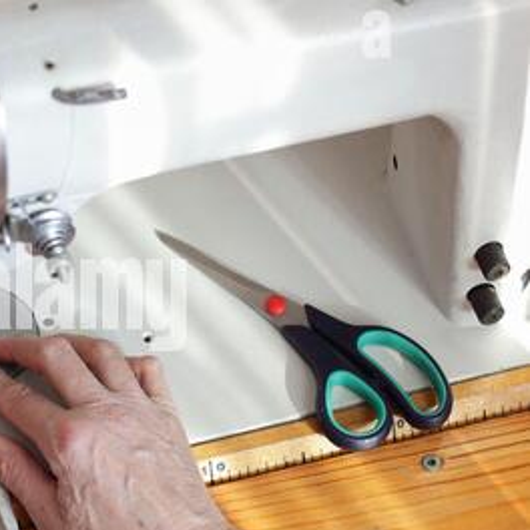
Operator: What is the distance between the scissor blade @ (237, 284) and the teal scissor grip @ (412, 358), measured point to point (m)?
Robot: 0.115 metres
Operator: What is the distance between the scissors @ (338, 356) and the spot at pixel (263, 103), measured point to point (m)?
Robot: 0.189 metres
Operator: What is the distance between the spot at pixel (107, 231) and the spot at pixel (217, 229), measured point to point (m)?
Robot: 0.070 metres
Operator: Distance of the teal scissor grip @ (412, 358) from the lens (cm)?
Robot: 119.6 centimetres
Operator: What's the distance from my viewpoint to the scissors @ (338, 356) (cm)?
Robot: 118.6 centimetres
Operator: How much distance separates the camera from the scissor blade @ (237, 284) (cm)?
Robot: 122.5 centimetres
